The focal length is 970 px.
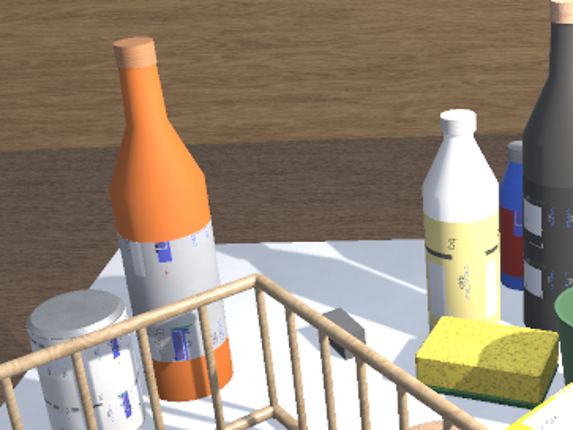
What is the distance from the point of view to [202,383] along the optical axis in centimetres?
83.6

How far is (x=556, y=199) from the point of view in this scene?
0.804 m

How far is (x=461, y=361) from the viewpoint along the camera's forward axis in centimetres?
78.1

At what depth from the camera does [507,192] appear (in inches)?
36.15

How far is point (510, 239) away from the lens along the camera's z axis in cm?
93.4

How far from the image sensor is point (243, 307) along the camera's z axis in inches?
38.69

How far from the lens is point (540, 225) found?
823 millimetres

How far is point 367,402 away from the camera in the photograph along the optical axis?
654mm
